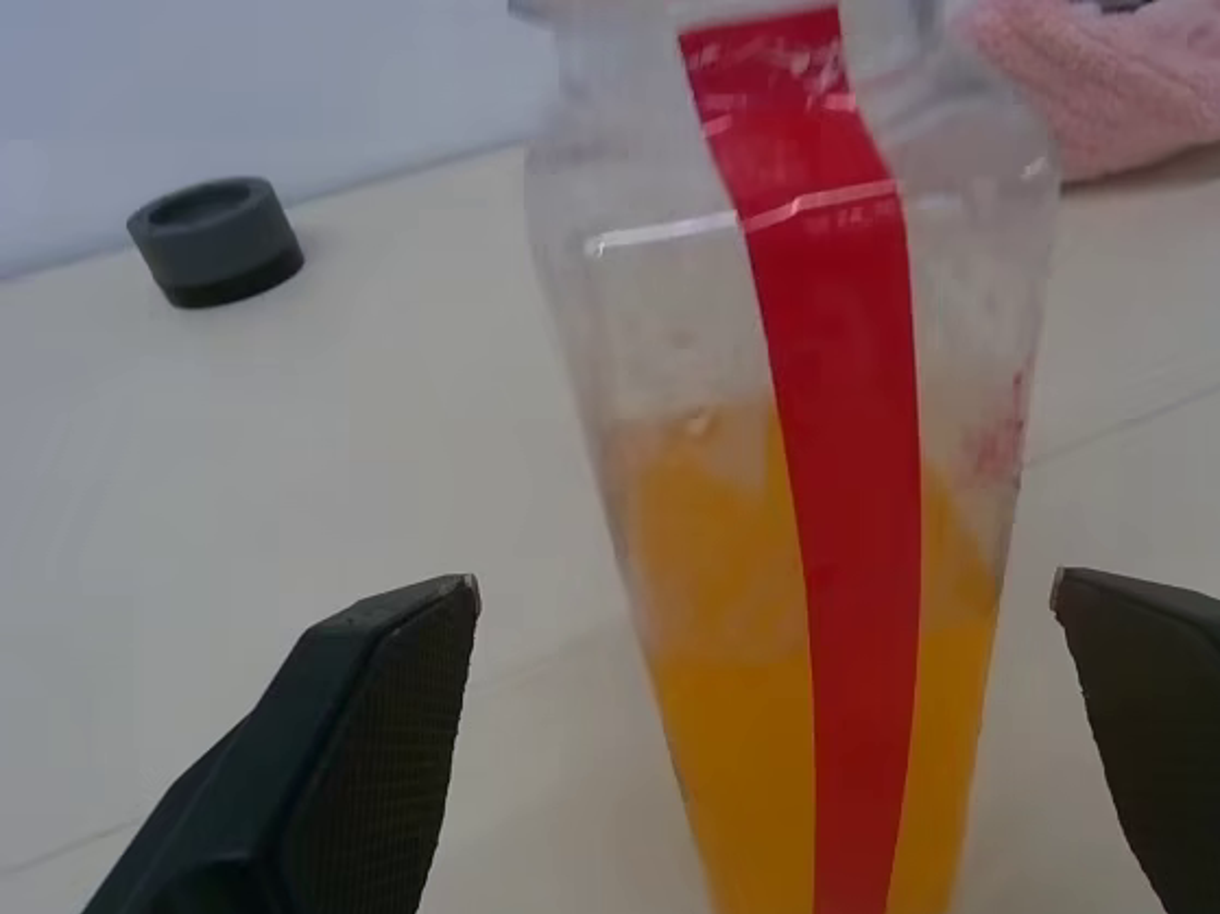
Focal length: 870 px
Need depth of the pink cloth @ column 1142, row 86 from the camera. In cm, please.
31.4 cm, roughly.

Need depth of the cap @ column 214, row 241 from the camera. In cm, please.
36.5 cm, roughly.

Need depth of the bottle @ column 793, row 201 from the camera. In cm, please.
7.1 cm, roughly.

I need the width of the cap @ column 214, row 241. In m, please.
Somewhere near 0.060 m.

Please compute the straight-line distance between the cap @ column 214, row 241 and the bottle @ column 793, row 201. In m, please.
0.377 m or so.

